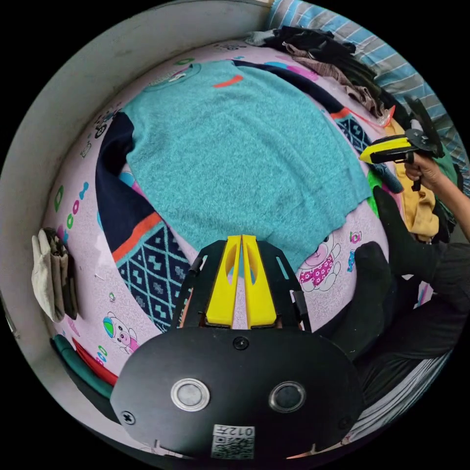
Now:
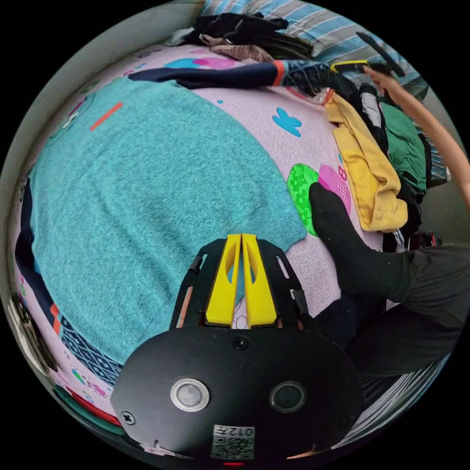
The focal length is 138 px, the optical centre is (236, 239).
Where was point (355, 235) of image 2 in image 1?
[405, 227]
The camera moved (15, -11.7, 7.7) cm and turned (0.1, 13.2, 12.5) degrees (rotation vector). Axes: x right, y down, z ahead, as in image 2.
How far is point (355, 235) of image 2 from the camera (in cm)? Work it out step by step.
In image 1: (405, 227)
Lens distortion: too large to triangulate
Estimated depth ≈ 21.2 cm
